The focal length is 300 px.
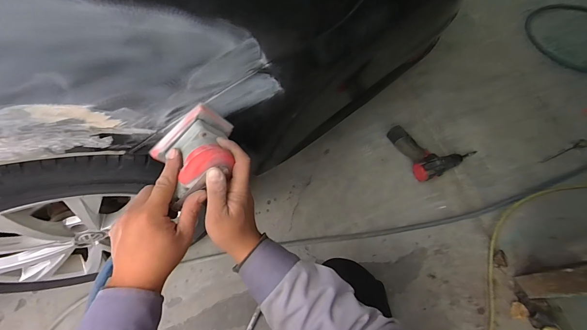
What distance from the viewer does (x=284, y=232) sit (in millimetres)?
907

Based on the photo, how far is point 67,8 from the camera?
0.259m

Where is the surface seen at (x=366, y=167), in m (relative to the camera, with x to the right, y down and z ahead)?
(0.233, 0.007, 0.952)

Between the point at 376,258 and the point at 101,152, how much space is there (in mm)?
712

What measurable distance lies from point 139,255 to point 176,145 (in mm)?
141

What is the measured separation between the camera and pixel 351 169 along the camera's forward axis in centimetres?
96.1

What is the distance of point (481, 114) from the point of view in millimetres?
1201

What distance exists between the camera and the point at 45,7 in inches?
9.92

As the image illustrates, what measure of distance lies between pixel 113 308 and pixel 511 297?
35.31 inches

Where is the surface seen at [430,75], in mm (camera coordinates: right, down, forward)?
(482, -315, 1051)

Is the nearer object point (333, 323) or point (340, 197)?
point (333, 323)

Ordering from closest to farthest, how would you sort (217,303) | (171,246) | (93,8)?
1. (93,8)
2. (171,246)
3. (217,303)

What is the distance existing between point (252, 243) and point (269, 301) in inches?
3.12

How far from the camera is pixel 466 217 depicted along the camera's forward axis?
2.881ft

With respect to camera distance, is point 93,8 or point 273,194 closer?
point 93,8

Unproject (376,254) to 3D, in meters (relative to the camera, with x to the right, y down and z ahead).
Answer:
(0.233, 0.251, 0.836)

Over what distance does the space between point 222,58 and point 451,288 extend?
2.670ft

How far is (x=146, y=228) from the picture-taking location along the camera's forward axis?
13.44 inches

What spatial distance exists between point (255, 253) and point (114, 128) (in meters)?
0.233

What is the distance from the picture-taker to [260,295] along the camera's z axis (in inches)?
15.61

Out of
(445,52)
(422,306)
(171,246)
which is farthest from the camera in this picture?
(445,52)

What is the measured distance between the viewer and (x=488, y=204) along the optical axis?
0.875 meters

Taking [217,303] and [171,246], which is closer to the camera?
[171,246]
